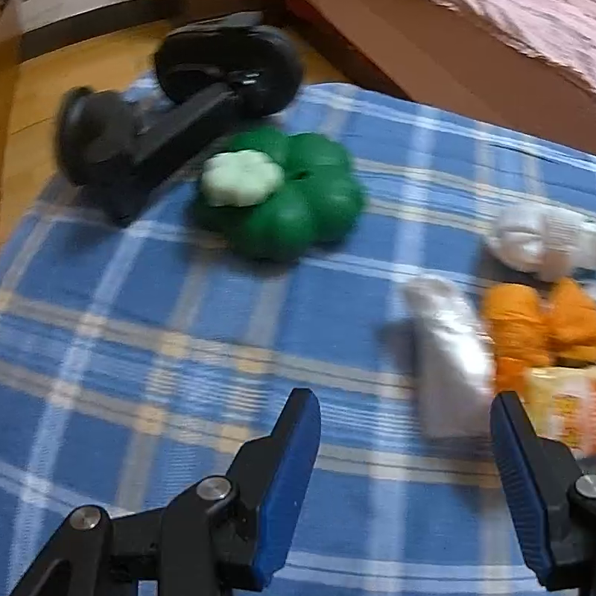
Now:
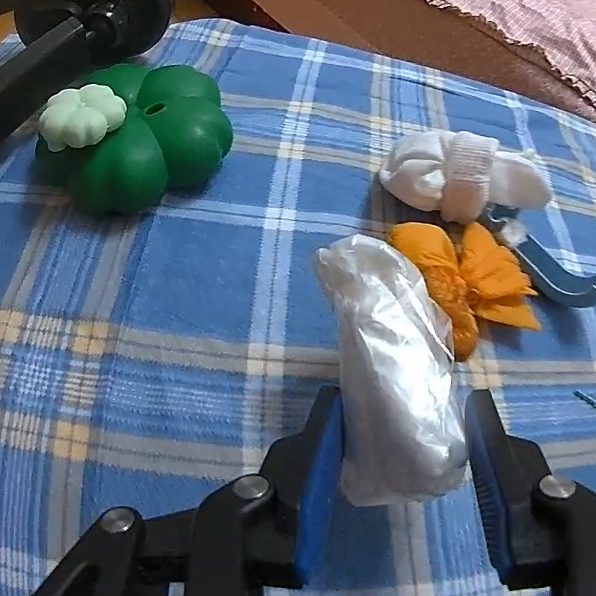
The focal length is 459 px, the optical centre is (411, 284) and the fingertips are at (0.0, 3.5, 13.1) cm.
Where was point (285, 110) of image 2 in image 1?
[404, 176]
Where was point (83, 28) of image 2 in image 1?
[228, 94]
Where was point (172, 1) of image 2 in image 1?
[299, 67]
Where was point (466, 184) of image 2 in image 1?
[558, 252]
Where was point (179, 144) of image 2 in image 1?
[324, 207]
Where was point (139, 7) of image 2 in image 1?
[275, 75]
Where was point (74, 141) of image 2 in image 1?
[236, 201]
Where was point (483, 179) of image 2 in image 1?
[572, 248]
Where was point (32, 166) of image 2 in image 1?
[186, 212]
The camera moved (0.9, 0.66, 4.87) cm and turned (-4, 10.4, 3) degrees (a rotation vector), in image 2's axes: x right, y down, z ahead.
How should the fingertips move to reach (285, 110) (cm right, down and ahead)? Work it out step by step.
Same point in image 1: (404, 176)
Lens distortion: too large to triangulate
Depth by eye ≈ 23.2 cm
Right of the camera ≈ -6.9 cm
Down from the camera ≈ -9.5 cm
Offset = (right, down, depth) − fingertips = (-6.9, -9.5, 23.2) − (0.0, 3.5, 13.1) = (-6.9, -13.0, 10.1) cm
Between the fingers? no
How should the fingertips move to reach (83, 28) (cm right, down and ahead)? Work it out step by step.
Same point in image 1: (228, 94)
Lens distortion: too large to triangulate
Depth by eye ≈ 15.4 cm
Right of the camera ≈ -16.0 cm
Down from the camera ≈ -12.4 cm
Offset = (right, down, depth) − fingertips = (-16.0, -12.4, 15.4) − (0.0, 3.5, 13.1) = (-16.0, -15.9, 2.3) cm
Between the fingers? no
